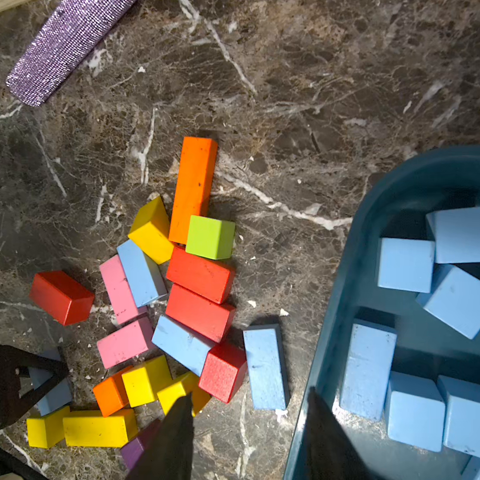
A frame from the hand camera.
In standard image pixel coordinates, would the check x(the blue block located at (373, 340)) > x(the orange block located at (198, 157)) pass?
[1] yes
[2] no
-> [1]
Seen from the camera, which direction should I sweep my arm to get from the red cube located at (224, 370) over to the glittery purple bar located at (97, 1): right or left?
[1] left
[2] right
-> [1]
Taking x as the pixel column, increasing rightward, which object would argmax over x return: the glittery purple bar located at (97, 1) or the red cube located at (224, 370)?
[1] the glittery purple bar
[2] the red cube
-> [2]
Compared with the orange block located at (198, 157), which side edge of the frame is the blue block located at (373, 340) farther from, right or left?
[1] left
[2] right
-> [1]
